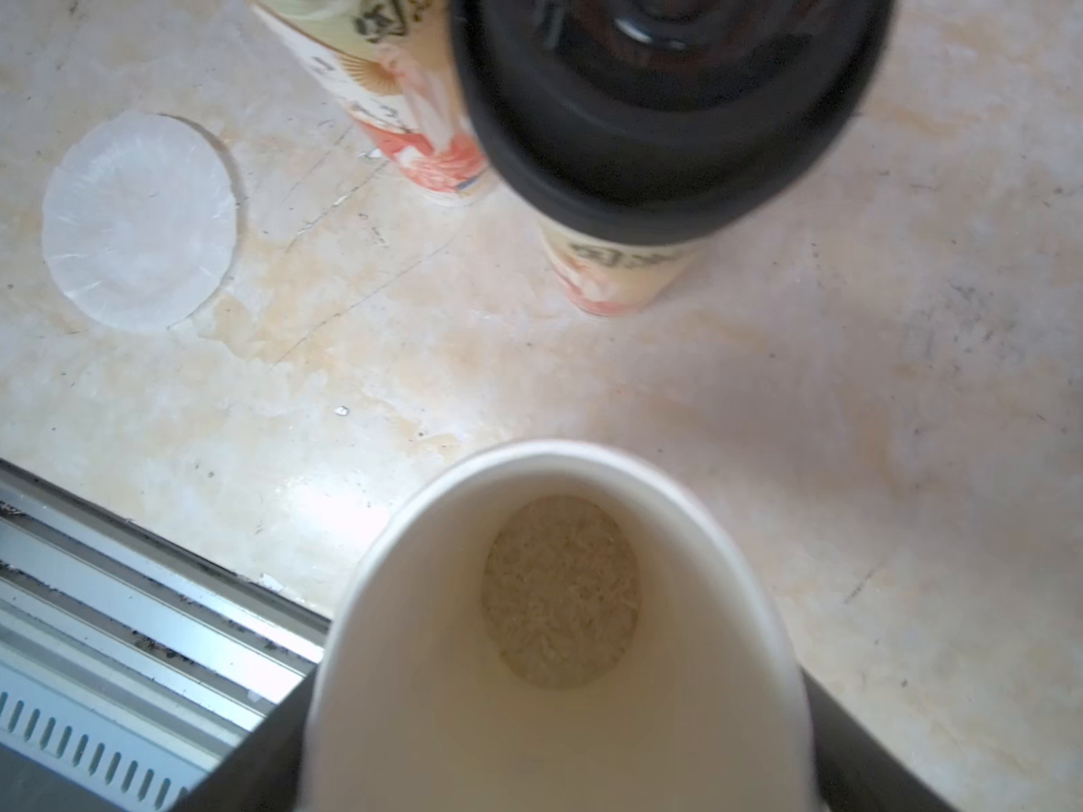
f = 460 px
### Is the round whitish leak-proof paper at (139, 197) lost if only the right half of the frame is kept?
Yes

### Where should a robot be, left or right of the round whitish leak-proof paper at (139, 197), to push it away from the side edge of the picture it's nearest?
Left

